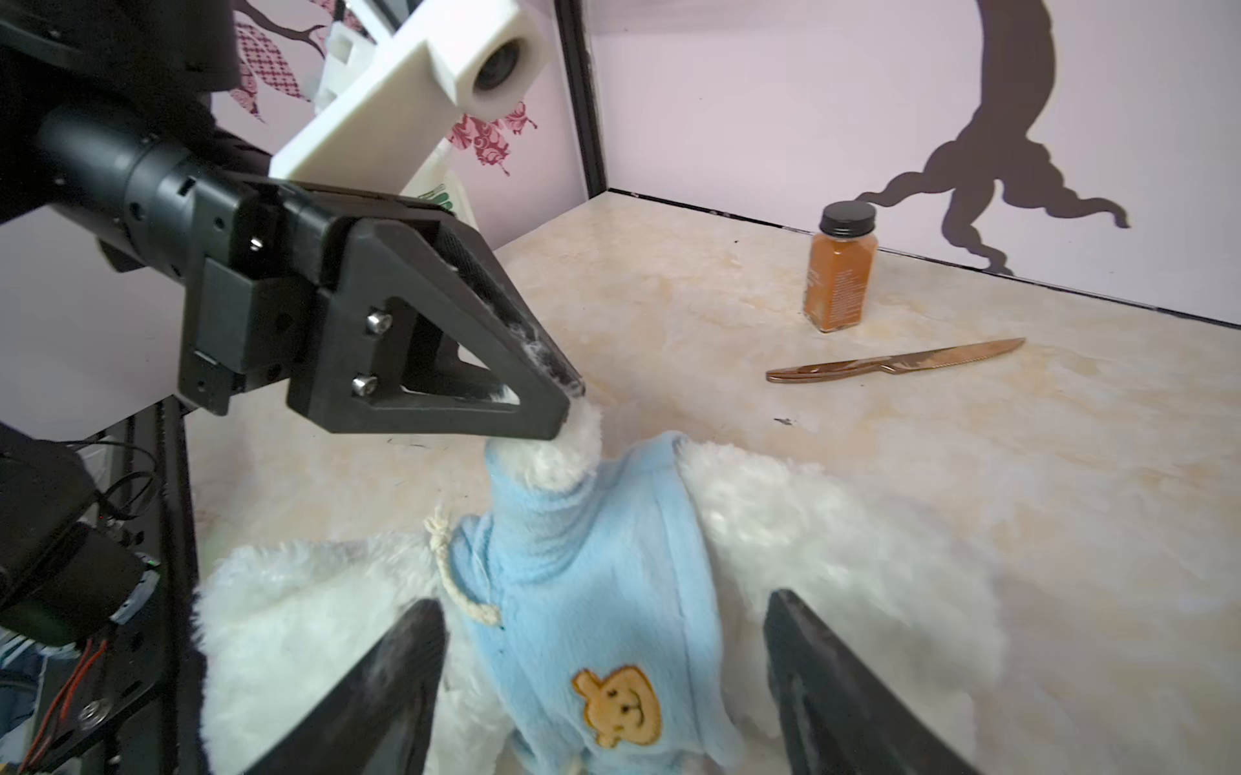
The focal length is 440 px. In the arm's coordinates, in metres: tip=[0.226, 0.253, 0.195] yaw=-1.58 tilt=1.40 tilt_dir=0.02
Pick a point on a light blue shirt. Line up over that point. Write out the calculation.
Light blue shirt: at (605, 549)
Spot straight below the gripper: (645, 759)
Offset right in the image ≈ -0.006 m
Offset up in the image ≈ 0.048 m
Image right, in the arm's axes = (cos(yaw), sin(yaw)) = (cos(-1.58), sin(-1.58)) = (-0.009, -1.000)
Image up, in the arm's axes = (-sin(yaw), cos(yaw)) = (1.000, -0.009)
Move = offset right × image right + offset up × image up = -0.006 × (-0.009, -1.000) + 0.048 × (1.000, -0.009) = (0.048, 0.006) m
Target = tip + move = (0.226, 0.253) + (0.048, 0.006) = (0.274, 0.259) m
Distance to move = √(0.048² + 0.006²) = 0.048 m
Already lined up (within 0.02 m)? 0.048 ≥ 0.02, so no
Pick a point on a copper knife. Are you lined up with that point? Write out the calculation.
Copper knife: at (892, 362)
Spot straight below the gripper: (645, 759)
Offset right in the image ≈ 0.232 m
Offset up in the image ≈ 0.259 m
Image right, in the arm's axes = (cos(yaw), sin(yaw)) = (cos(-1.58), sin(-1.58)) = (-0.009, -1.000)
Image up, in the arm's axes = (-sin(yaw), cos(yaw)) = (1.000, -0.009)
Move = offset right × image right + offset up × image up = 0.232 × (-0.009, -1.000) + 0.259 × (1.000, -0.009) = (0.257, -0.234) m
Target = tip + move = (0.226, 0.253) + (0.257, -0.234) = (0.483, 0.019) m
Distance to move = √(0.257² + (-0.234)²) = 0.348 m
Lined up (within 0.02 m)? 0.348 ≥ 0.02, so no
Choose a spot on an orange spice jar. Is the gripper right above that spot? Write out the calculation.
Orange spice jar: at (841, 275)
Spot straight below the gripper: (645, 759)
Offset right in the image ≈ 0.201 m
Offset up in the image ≈ 0.310 m
Image right, in the arm's axes = (cos(yaw), sin(yaw)) = (cos(-1.58), sin(-1.58)) = (-0.009, -1.000)
Image up, in the arm's axes = (-sin(yaw), cos(yaw)) = (1.000, -0.009)
Move = offset right × image right + offset up × image up = 0.201 × (-0.009, -1.000) + 0.310 × (1.000, -0.009) = (0.308, -0.204) m
Target = tip + move = (0.226, 0.253) + (0.308, -0.204) = (0.534, 0.049) m
Distance to move = √(0.308² + (-0.204)²) = 0.369 m
Lined up (within 0.02 m)? 0.369 ≥ 0.02, so no
